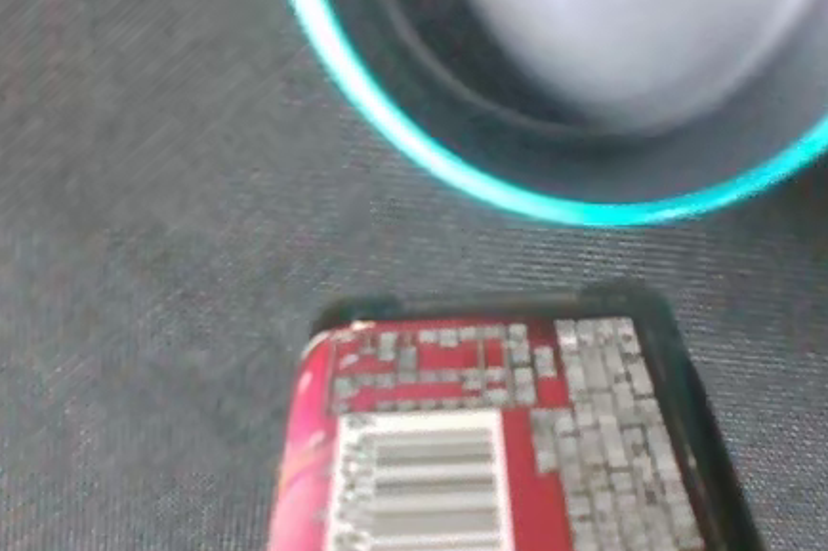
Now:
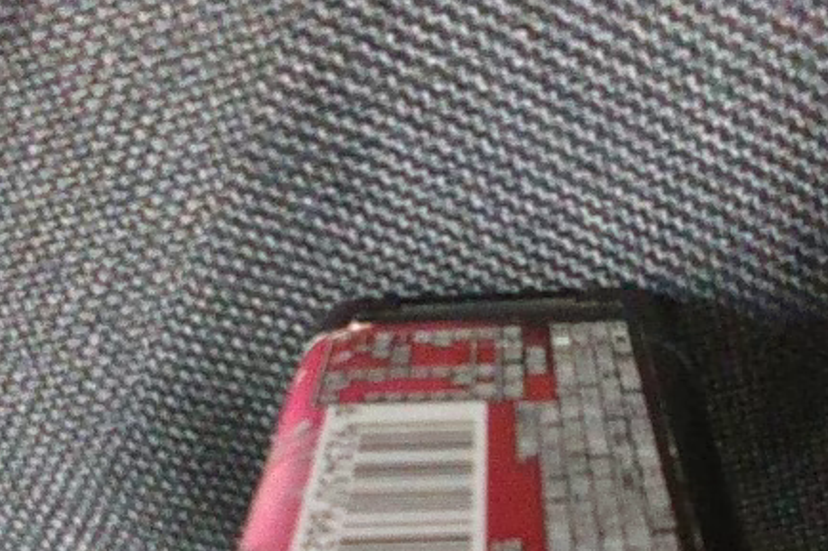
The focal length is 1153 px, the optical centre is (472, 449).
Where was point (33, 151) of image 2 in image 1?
out of view
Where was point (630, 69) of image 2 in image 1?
out of view
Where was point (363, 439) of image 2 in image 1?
moved
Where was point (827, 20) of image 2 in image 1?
out of view
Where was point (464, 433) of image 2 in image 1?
moved
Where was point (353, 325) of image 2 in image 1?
moved
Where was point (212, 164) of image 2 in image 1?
out of view
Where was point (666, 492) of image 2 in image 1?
moved
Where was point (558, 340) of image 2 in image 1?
moved
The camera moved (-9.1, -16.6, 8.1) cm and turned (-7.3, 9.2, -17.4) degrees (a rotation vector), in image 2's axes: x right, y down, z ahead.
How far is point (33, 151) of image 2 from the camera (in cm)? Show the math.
Match in image 1: out of view, so can't triangulate
Estimated depth ≈ 12.1 cm
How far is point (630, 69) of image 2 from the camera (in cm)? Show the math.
Match in image 1: out of view, so can't triangulate
Estimated depth ≈ 11.6 cm
